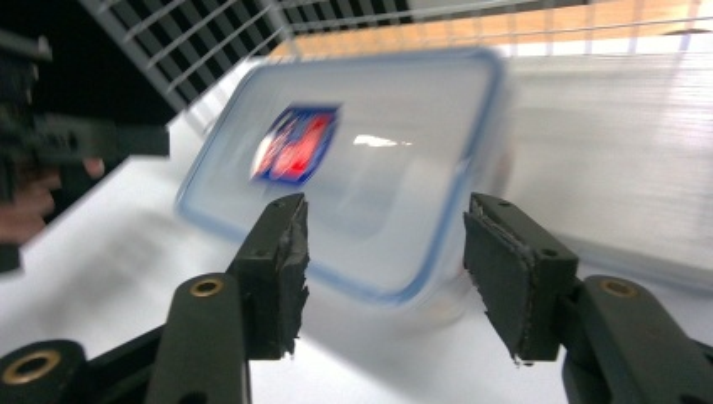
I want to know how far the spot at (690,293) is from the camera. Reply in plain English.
Its depth is about 15.7 centimetres.
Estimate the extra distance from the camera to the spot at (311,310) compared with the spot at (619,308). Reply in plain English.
That's about 16.5 centimetres.
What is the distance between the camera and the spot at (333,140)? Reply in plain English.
Somewhere near 21.0 centimetres.
